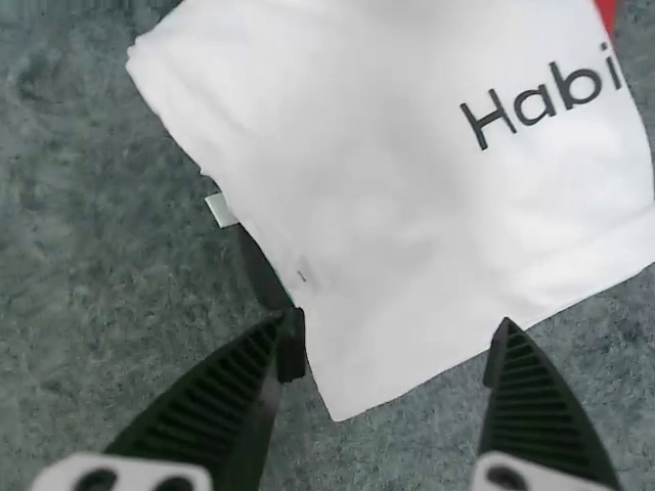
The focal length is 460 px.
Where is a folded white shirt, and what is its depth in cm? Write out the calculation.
Pixel: (409, 184)
Endpoints: (241, 223), (607, 36)
Apparent size = sqrt((607 - 241)^2 + (223 - 36)^2) = 411 px
Physical size: about 14.5 cm
Distance = focal length * physical size / apparent size = 460 * 14.5 / 411 = 16.2 cm
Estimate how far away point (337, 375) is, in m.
0.172
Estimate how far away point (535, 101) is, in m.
0.166
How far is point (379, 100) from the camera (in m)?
0.164
